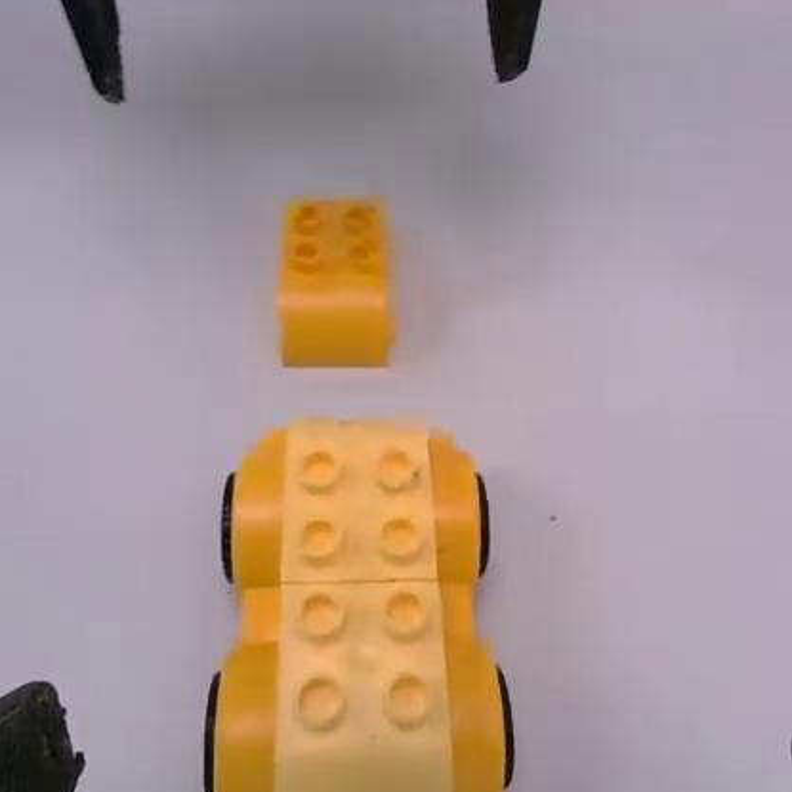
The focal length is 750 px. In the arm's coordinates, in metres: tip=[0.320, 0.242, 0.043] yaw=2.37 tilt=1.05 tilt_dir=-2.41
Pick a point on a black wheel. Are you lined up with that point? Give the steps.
Black wheel: pixel (508, 724)
Where the gripper would land if lowered straight down: (404, 784)
Gap right in the image ~ 0.021 m
Gap up in the image ~ 0.012 m
Image right, in the arm's axes = (cos(yaw), sin(yaw)) = (cos(2.37), sin(2.37)) = (-0.717, 0.697)
Image up, in the arm's axes = (-sin(yaw), cos(yaw)) = (-0.697, -0.717)
Move = gap right * image right + gap up * image up = 0.021 * (-0.717, 0.697) + 0.012 * (-0.697, -0.717) = (-0.023, 0.006) m
New position = tip + move = (0.320, 0.242) + (-0.023, 0.006) = (0.297, 0.248) m
Length of the move = sqrt((-0.023)**2 + 0.006**2) = 0.024 m
Lined up (within 0.02 m)? 0.024 >= 0.02, so no
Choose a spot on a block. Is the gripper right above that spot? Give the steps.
Block: pixel (334, 287)
Where the gripper would land if lowered straight down: (404, 784)
Gap right in the image ~ -0.021 m
Gap up in the image ~ 0.132 m
Image right, in the arm's axes = (cos(yaw), sin(yaw)) = (cos(2.37), sin(2.37)) = (-0.717, 0.697)
Image up, in the arm's axes = (-sin(yaw), cos(yaw)) = (-0.697, -0.717)
Move = gap right * image right + gap up * image up = -0.021 * (-0.717, 0.697) + 0.132 * (-0.697, -0.717) = (-0.077, -0.109) m
New position = tip + move = (0.320, 0.242) + (-0.077, -0.109) = (0.243, 0.133) m
Length of the move = sqrt((-0.077)**2 + (-0.109)**2) = 0.133 m
Lined up (within 0.02 m)? 0.133 >= 0.02, so no
